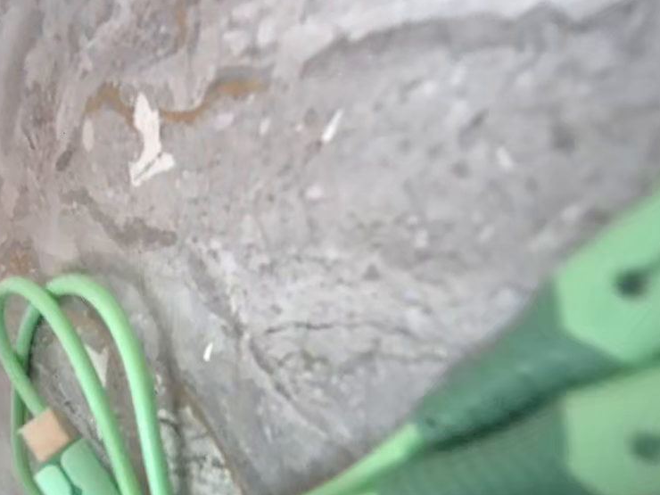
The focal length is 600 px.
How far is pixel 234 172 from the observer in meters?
0.086

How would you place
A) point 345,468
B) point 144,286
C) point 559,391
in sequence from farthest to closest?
point 144,286
point 345,468
point 559,391

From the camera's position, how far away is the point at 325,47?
0.244 feet

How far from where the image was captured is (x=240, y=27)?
3.26 inches

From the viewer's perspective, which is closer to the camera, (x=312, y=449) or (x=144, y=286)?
(x=312, y=449)

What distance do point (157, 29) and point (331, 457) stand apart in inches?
2.58

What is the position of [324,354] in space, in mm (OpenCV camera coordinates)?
(-1, 13, 79)

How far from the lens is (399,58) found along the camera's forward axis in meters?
0.069

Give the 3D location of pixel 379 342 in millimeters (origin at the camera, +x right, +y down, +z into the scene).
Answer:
(5, 11, 73)

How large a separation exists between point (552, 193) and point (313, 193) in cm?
2.8

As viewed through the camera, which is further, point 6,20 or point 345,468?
point 6,20

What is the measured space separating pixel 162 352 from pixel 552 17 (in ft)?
0.238

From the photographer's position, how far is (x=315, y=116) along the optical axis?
0.076 m

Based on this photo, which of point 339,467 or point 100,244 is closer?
point 339,467

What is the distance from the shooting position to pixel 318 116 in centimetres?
7.6

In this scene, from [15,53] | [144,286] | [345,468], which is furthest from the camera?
[15,53]

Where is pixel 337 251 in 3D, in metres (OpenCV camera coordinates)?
(0.000, 0.001, 0.076)

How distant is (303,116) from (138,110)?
1.43 inches

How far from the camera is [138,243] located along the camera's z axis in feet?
0.337

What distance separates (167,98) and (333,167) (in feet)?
0.112

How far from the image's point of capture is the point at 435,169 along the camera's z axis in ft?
0.222

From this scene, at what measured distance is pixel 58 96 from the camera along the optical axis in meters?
0.115

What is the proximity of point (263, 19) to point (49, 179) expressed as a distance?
6.8 cm
